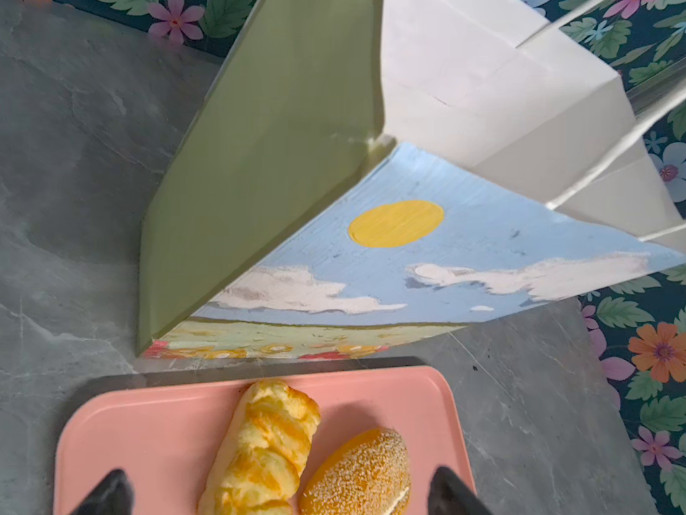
Of the spot at (305, 163) and the spot at (78, 474), which sits deeper in the scene? Reply in plain English. Answer: It's the spot at (78, 474).
Is the gap between the camera and the spot at (433, 32) smaller than 20 in? Return a boolean. Answer: true
What is the depth value of the spot at (607, 392)? Reply in plain English. Answer: Roughly 28.4 in from the viewpoint.
Quick one: the spot at (471, 216) or the spot at (323, 385), which is farther out from the camera? Reply in plain English. Answer: Probably the spot at (323, 385).
Is the spot at (388, 435) at less than 7.8 in from the camera? Return a boolean. Answer: false
Distance from the spot at (323, 385) to the spot at (433, 32)? Reply in plain English. Answer: 11.0 in or so.
How far from the spot at (471, 216) is the spot at (607, 392)? Reply in plain English. Answer: I'd say 28.7 in.
